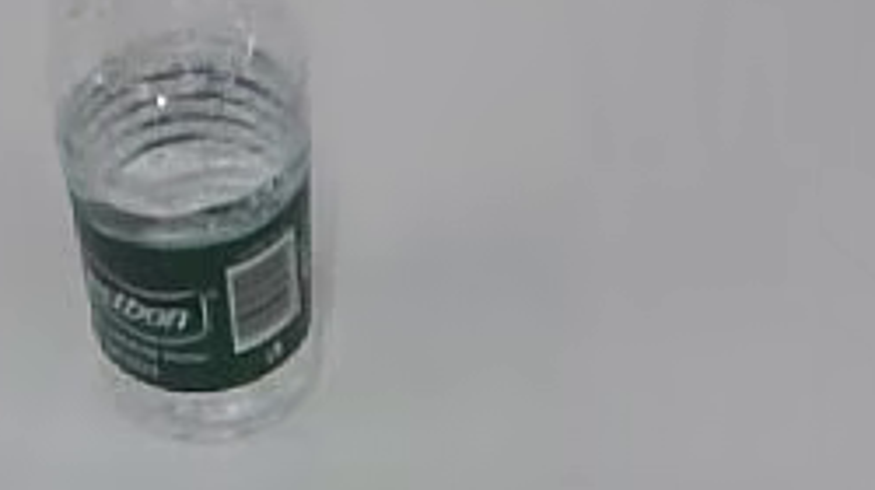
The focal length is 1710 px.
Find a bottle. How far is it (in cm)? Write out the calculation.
Location: (180, 61)
Edge pixels: (55, 96), (303, 85)
Span in the image = √((303 − 55)² + (96 − 85)²) = 248 px
Real span ≈ 5.5 cm
Distance from the camera = focal length × real span ÷ span in the image = 1710 × 5.5 ÷ 248 = 37.9 cm
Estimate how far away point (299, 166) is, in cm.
39.6
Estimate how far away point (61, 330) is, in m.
0.481
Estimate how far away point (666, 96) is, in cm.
53.6
